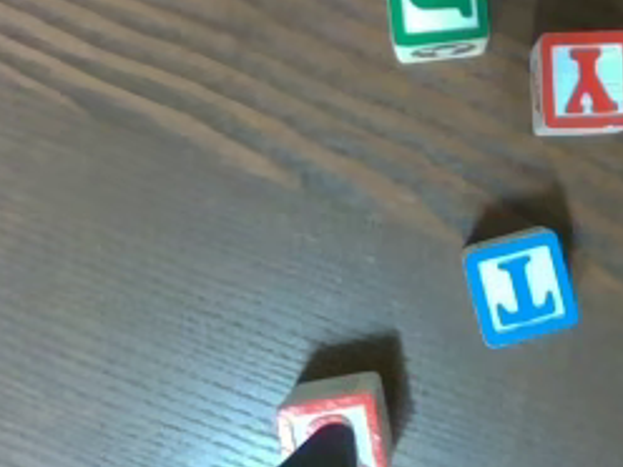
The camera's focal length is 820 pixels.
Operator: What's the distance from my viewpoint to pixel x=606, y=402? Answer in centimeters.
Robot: The camera sees pixel x=606, y=402 at a depth of 27.3 cm.
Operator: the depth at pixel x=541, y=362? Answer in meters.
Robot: The depth of pixel x=541, y=362 is 0.276 m.
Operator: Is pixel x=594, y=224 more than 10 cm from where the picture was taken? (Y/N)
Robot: Y
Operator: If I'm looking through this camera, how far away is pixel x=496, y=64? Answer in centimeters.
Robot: In this image, the depth of pixel x=496, y=64 is roughly 27.3 cm.
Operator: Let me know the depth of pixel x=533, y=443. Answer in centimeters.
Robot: In camera coordinates, pixel x=533, y=443 has a depth of 27.8 cm.
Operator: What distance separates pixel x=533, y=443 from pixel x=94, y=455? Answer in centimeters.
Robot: Between pixel x=533, y=443 and pixel x=94, y=455, the distance is 14.8 cm.
